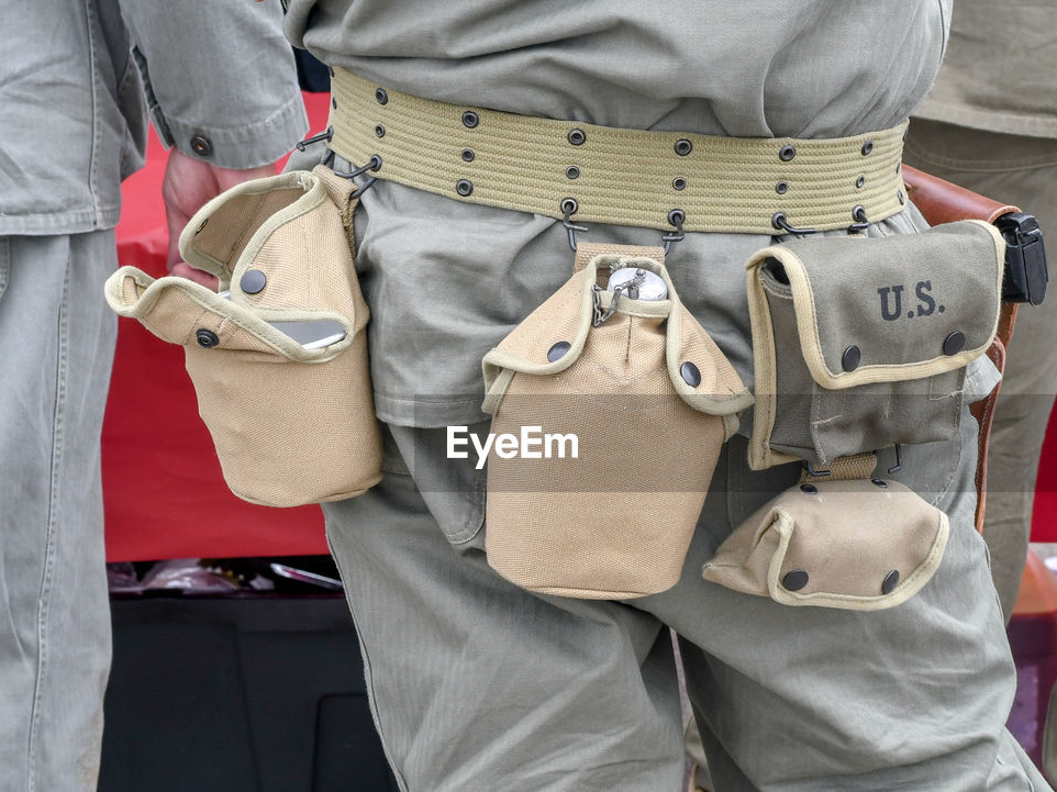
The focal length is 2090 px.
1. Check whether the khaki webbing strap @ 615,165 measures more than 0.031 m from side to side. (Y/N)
Y
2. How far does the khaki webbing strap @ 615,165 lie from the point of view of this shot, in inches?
47.1 in
